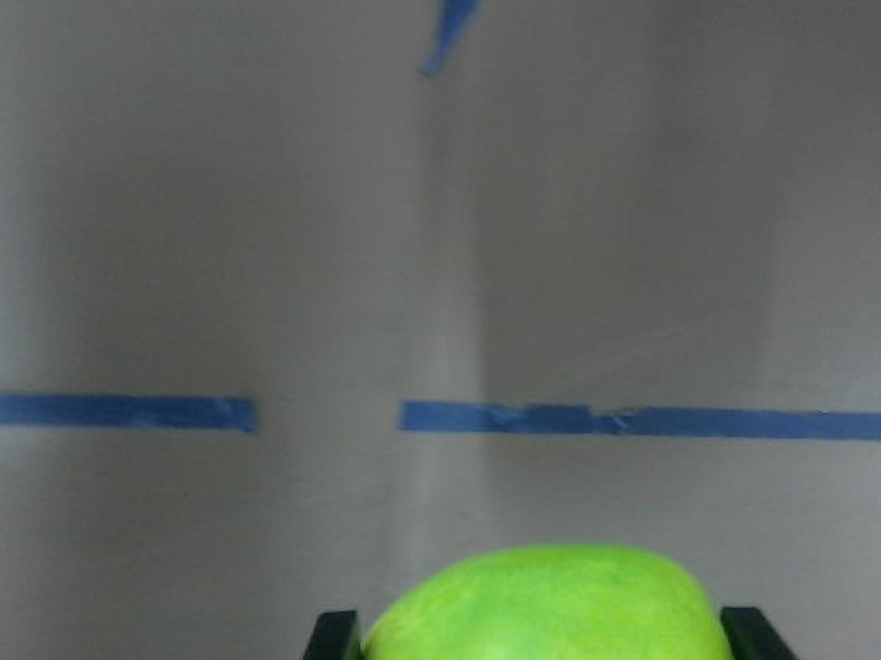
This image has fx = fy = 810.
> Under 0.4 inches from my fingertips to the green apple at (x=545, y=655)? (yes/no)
no
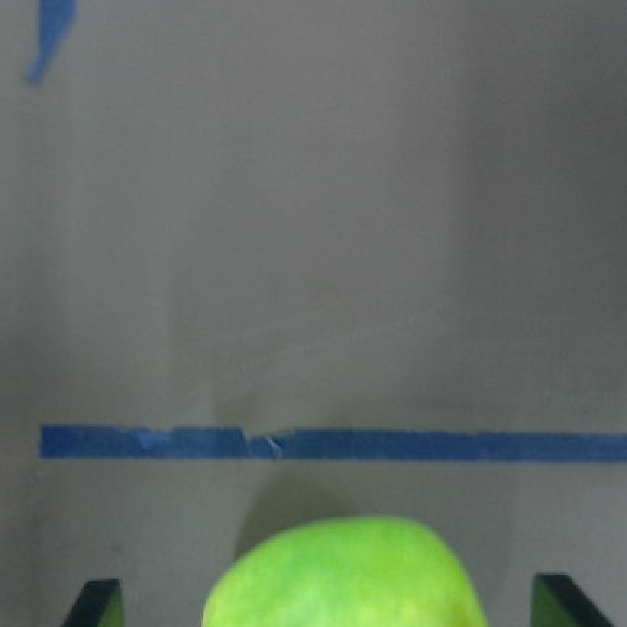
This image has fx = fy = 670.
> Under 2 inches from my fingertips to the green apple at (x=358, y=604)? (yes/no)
yes
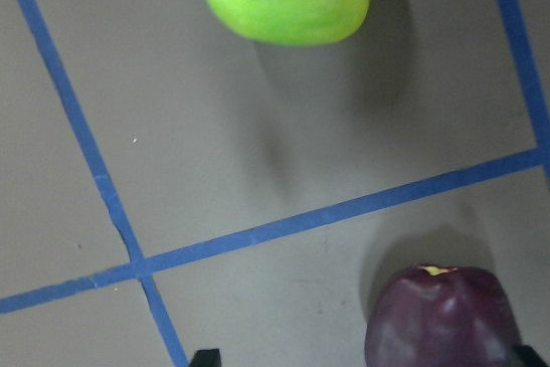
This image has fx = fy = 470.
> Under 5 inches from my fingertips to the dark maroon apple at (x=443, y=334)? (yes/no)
yes
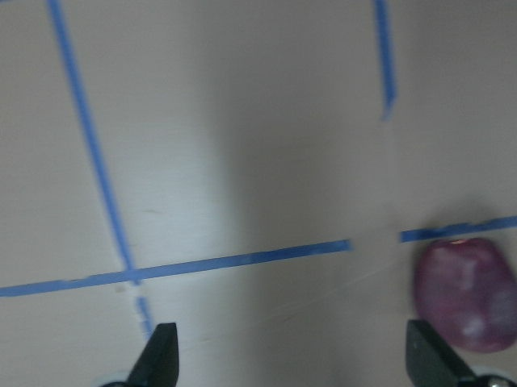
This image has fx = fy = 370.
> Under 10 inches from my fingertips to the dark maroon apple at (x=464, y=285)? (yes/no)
yes
